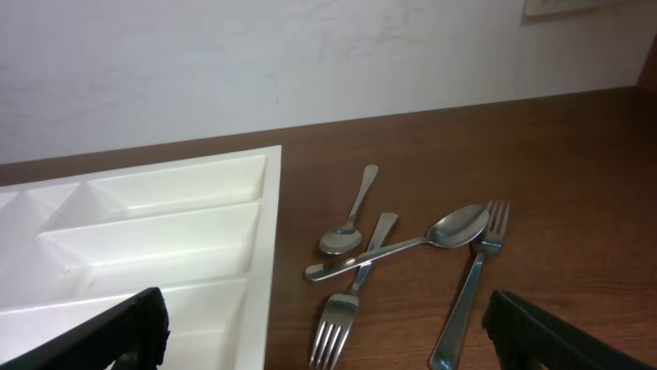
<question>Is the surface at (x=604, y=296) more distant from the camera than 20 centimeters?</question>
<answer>yes</answer>
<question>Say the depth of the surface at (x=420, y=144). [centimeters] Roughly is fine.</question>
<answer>51 centimeters</answer>
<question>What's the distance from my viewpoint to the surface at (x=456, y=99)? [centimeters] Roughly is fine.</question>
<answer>60 centimeters</answer>
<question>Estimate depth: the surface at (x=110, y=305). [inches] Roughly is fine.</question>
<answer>10 inches</answer>
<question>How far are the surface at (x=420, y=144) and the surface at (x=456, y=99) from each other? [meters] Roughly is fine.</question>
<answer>0.16 meters</answer>
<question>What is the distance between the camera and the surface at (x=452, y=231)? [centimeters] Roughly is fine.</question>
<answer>33 centimeters</answer>
